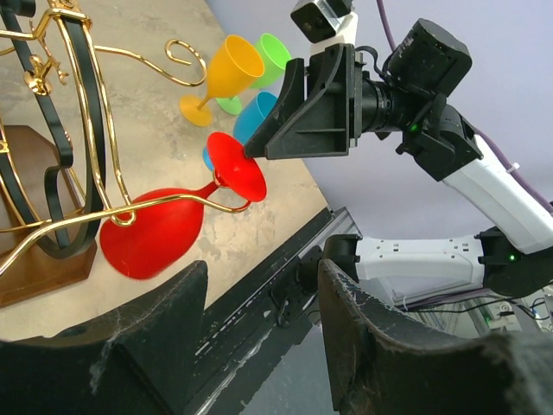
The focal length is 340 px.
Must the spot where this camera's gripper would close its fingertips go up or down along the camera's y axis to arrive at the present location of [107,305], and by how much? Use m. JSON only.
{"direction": "down", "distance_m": 0.097}

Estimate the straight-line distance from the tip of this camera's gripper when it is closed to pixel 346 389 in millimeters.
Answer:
67

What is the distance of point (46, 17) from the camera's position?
0.663ft

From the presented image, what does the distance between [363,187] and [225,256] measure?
1.458 feet

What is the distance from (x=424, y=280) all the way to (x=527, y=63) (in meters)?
0.525

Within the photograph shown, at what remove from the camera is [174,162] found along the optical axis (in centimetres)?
59.0

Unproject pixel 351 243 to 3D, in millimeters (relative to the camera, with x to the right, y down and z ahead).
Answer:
(125, 59, 599)

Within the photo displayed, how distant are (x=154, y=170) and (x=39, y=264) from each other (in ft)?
0.742

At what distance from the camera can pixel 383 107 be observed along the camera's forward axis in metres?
0.356

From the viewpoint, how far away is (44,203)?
410 mm

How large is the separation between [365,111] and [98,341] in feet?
1.082

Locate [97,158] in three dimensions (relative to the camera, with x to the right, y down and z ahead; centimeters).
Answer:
(-11.9, -3.4, 21.7)

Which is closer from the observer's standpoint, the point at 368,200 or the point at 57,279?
the point at 57,279

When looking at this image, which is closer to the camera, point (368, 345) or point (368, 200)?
point (368, 345)

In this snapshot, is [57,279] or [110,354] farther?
[57,279]

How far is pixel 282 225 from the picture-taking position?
0.728 m

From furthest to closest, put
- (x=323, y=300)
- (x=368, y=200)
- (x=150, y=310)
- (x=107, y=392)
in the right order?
(x=368, y=200) → (x=323, y=300) → (x=150, y=310) → (x=107, y=392)

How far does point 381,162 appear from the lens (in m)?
0.820

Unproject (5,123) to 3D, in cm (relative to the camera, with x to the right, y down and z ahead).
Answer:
(-35.3, -11.2, 42.6)

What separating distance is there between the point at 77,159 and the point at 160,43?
34.1 cm

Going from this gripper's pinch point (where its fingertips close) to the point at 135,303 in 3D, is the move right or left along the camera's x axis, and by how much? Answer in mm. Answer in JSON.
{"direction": "left", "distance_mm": 33}

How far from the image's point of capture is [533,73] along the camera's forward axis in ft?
1.982

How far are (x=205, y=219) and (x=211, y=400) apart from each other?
0.281 m

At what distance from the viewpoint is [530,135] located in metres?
0.642

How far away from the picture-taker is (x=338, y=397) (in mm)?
102

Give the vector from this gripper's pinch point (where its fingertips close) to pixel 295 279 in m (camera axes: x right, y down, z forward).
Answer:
(0.038, 0.112, 0.518)

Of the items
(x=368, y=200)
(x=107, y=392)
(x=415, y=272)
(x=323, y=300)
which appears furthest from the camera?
(x=368, y=200)
